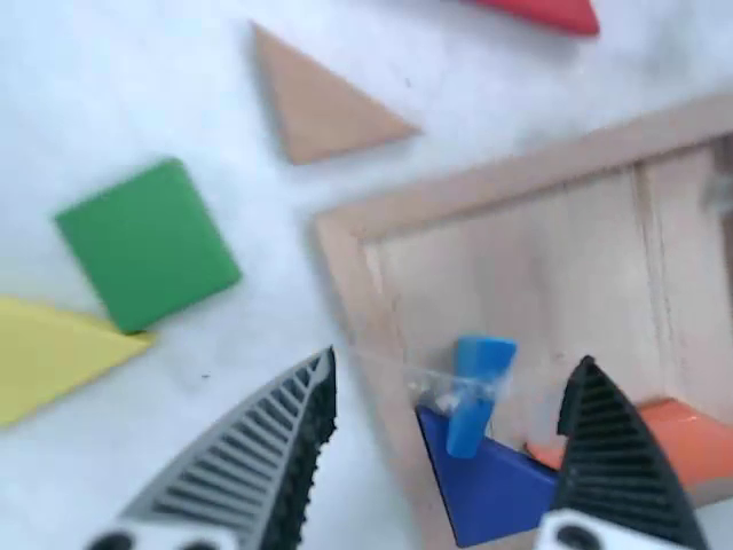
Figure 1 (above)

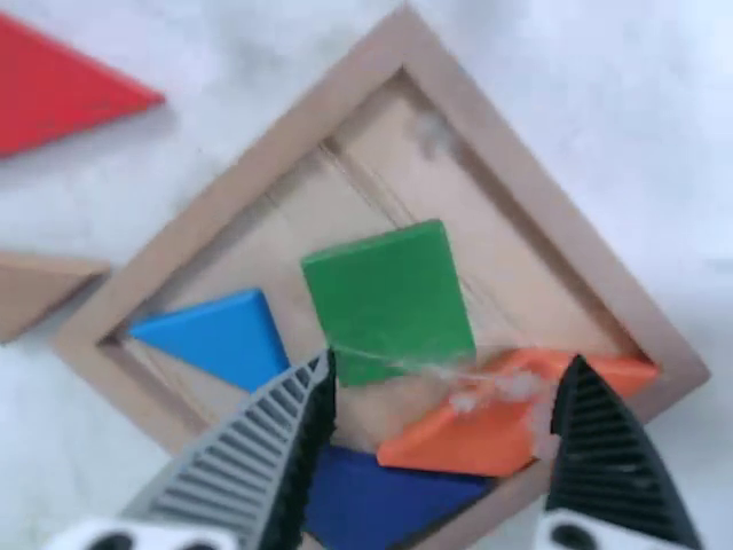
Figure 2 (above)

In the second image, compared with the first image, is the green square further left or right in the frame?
right
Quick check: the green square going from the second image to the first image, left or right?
left
